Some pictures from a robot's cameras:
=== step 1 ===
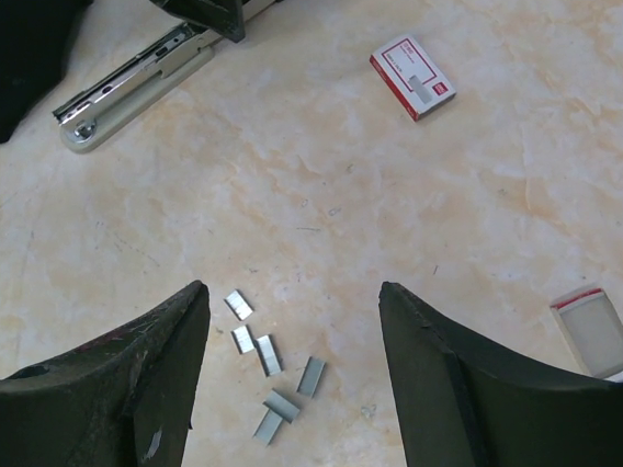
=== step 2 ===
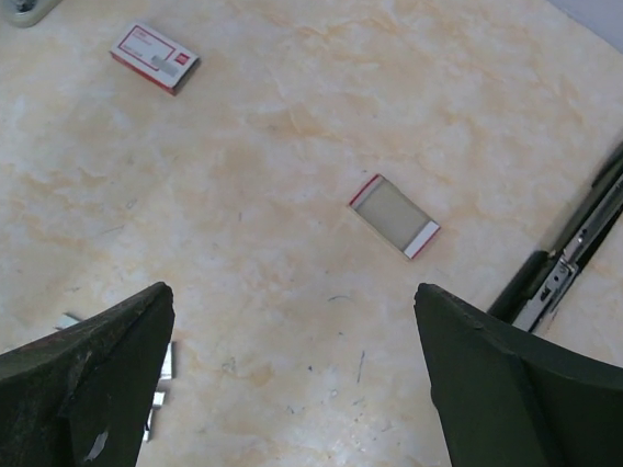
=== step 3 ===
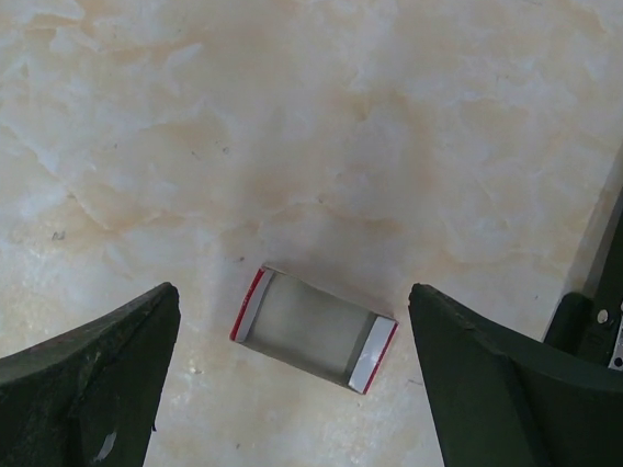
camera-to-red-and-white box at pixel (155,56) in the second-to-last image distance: 36.5 cm
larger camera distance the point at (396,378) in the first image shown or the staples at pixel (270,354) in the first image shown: The staples at pixel (270,354) in the first image shown
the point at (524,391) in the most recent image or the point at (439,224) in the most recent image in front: The point at (524,391) in the most recent image
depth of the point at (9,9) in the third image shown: 19.5 cm
